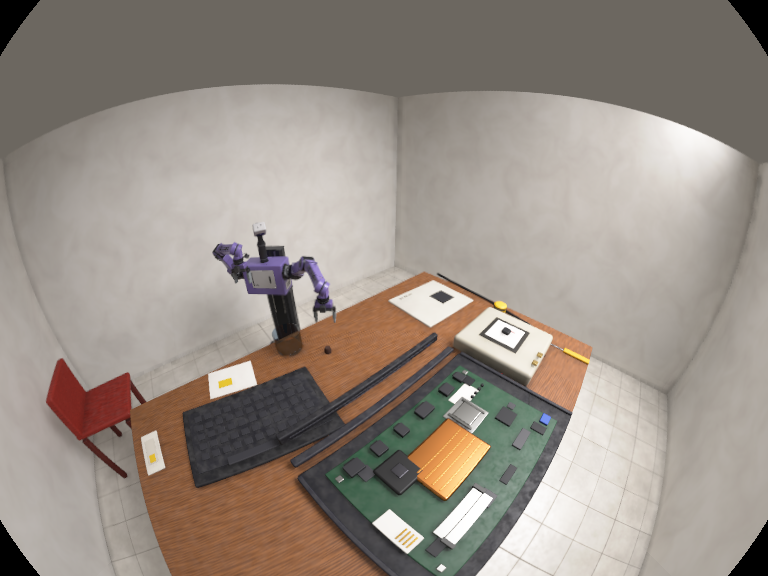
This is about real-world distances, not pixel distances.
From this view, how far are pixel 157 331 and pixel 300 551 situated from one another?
2.64 metres

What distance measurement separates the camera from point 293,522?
72.6 centimetres

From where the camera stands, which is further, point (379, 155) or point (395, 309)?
point (379, 155)

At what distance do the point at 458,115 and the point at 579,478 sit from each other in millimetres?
3851

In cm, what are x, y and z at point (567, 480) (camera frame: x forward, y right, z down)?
(132.9, 137.7, 144.5)

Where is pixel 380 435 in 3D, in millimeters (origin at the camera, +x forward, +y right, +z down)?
(1094, -16, 664)

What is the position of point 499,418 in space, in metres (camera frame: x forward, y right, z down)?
(1.127, 0.561, 0.634)

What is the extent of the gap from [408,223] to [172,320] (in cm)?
338.9

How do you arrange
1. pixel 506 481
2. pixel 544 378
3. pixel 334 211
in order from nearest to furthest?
pixel 506 481, pixel 544 378, pixel 334 211

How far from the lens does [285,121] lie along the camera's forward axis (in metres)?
2.36

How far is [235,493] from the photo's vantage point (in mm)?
787

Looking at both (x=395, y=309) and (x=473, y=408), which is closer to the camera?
(x=473, y=408)

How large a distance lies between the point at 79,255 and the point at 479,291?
458.1cm

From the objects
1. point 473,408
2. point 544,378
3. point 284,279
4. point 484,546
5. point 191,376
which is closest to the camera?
point 484,546

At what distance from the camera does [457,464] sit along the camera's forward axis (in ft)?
3.04

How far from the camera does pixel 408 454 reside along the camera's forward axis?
1006 millimetres

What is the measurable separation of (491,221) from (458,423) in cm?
251.3

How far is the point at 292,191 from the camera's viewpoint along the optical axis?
2.78 meters

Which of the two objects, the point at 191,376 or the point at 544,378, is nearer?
the point at 544,378

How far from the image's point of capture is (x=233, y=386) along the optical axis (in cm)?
131.6

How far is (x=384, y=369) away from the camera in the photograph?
1378 mm

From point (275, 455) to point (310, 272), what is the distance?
968 millimetres

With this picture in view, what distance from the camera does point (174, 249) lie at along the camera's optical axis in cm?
206.1
